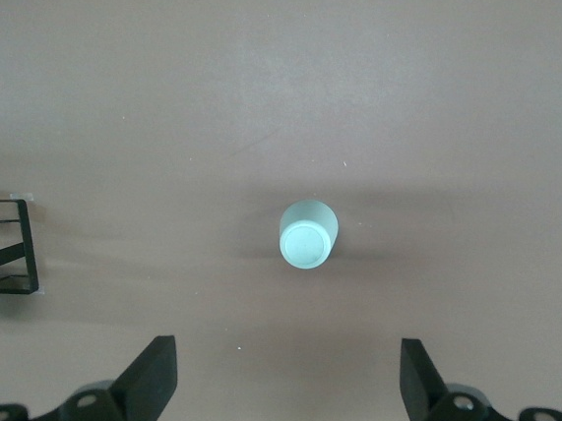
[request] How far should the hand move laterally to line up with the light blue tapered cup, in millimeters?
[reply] Right 5 millimeters.
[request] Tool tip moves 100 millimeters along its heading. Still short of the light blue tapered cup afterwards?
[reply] Yes.
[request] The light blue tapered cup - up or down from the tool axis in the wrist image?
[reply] Up.
